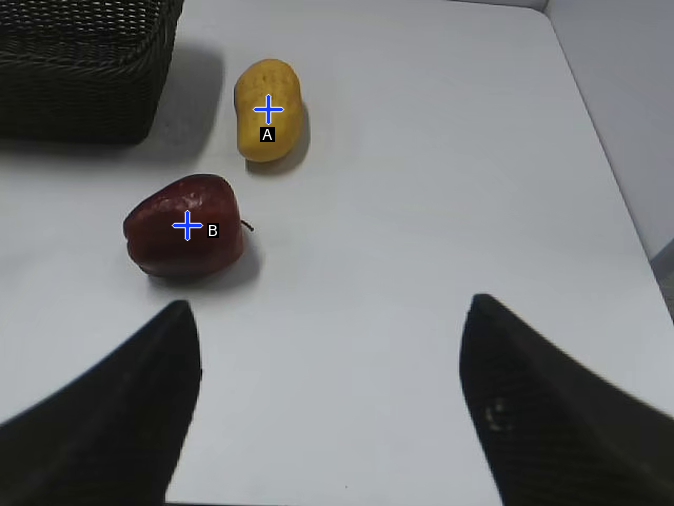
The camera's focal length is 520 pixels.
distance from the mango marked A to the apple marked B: 14.7cm
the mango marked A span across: 6.2cm
